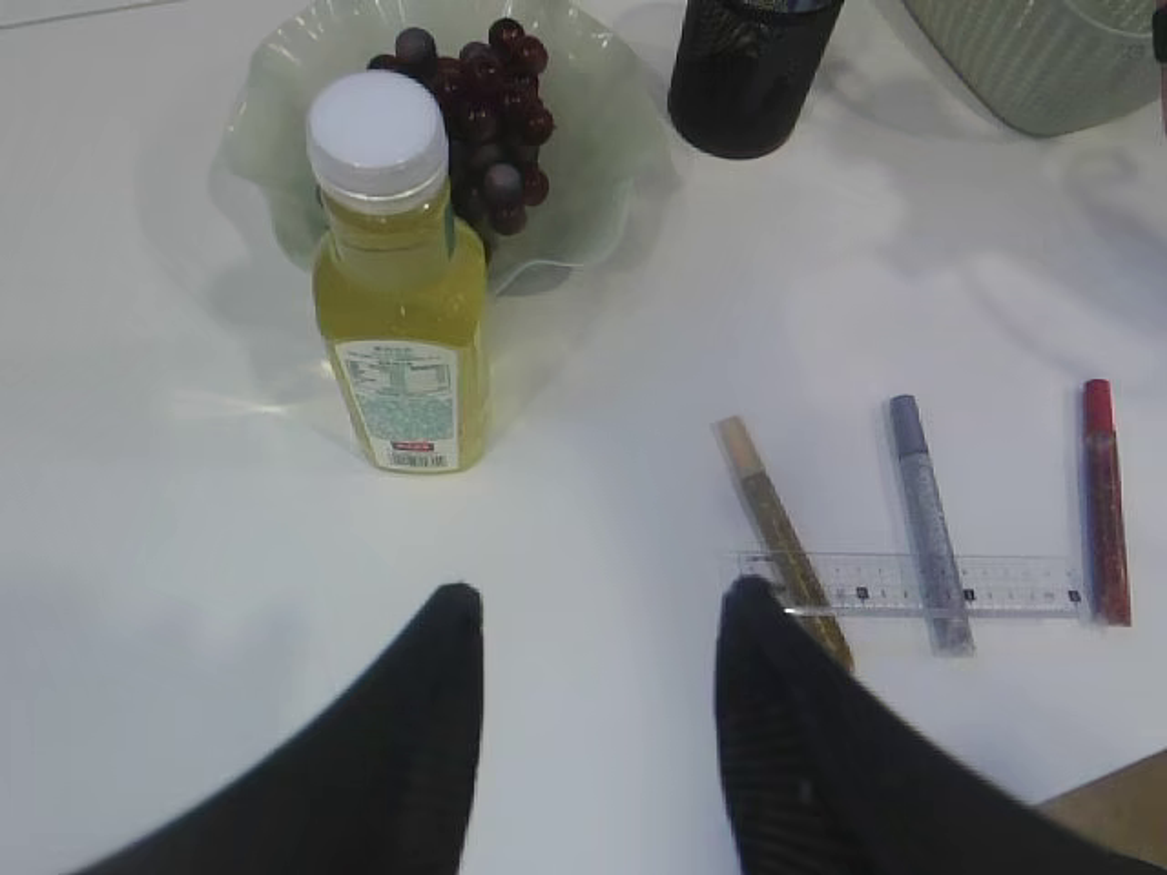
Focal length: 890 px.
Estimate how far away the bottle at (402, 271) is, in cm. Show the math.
Actual size: about 6.0 cm
Edge pixels: (313, 275), (484, 269)
Apparent size = sqrt((484 - 313)^2 + (275 - 269)^2) = 171 px
Distance from the camera = focal length * actual size / apparent size = 890 * 6.0 / 171 = 31.2 cm
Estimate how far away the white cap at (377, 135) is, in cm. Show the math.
Actual size: about 4.1 cm
Edge pixels: (377, 72), (377, 212)
Apparent size = 212 - 72 = 140 px
Distance from the camera = focal length * actual size / apparent size = 890 * 4.1 / 140 = 26.1 cm
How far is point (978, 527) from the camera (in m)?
0.440
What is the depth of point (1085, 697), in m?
0.408
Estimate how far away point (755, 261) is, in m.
0.503
